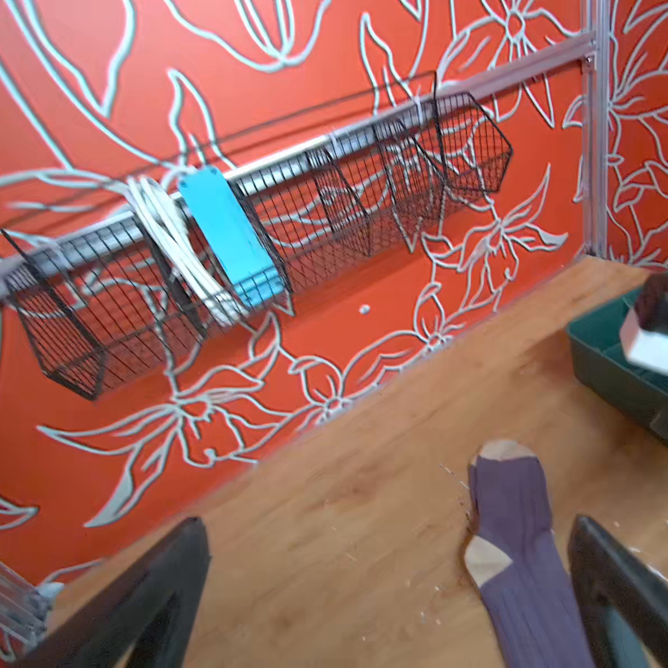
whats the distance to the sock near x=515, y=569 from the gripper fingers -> The sock near x=515, y=569 lies roughly 370 millimetres from the fingertips.
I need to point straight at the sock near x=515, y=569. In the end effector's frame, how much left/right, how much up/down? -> In the tool frame, pointing the fingers straight at the sock near x=515, y=569 calls for a shift of 137 millimetres right and 297 millimetres down.
